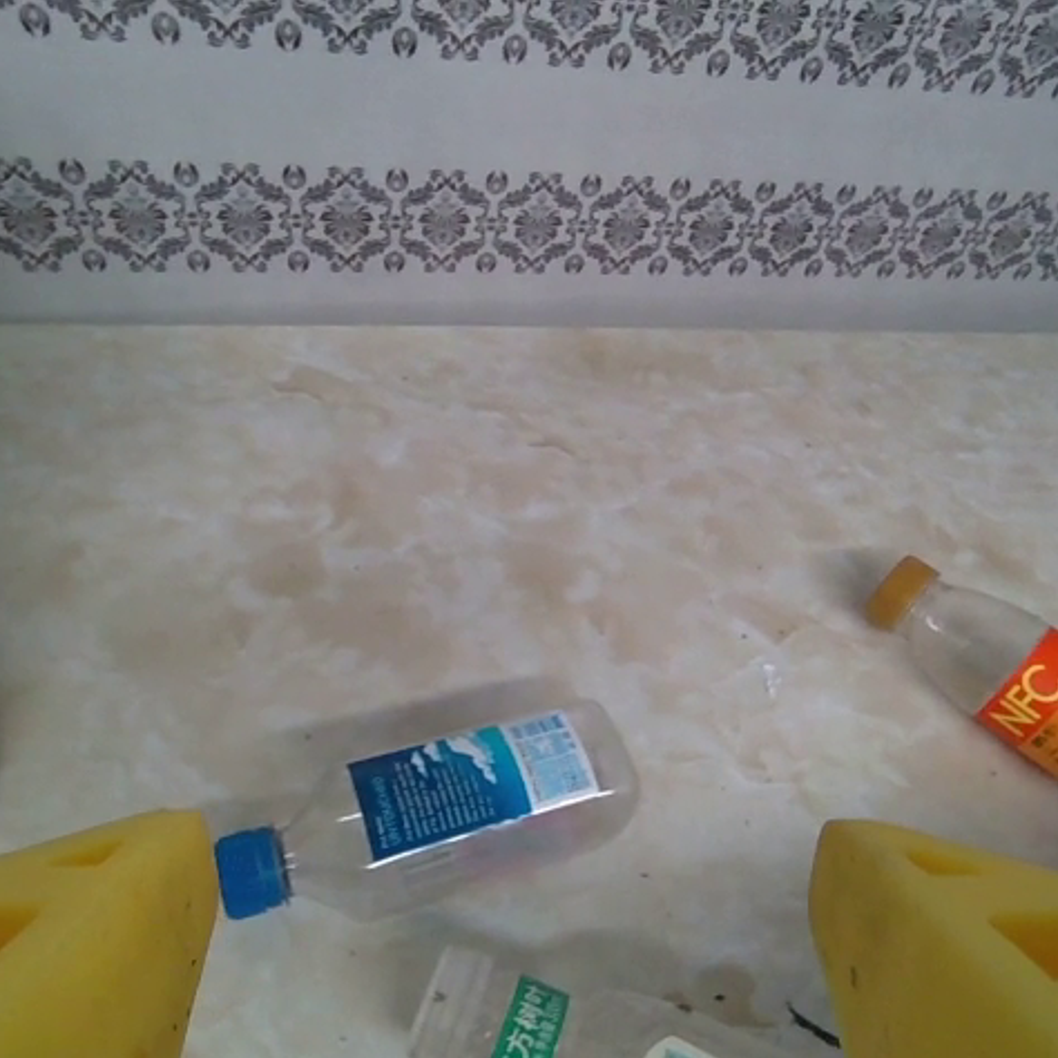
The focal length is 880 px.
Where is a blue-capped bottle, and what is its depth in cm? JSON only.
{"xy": [400, 826], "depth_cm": 31.8}
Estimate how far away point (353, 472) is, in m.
0.499
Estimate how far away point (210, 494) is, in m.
0.474
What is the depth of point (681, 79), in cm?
50.3
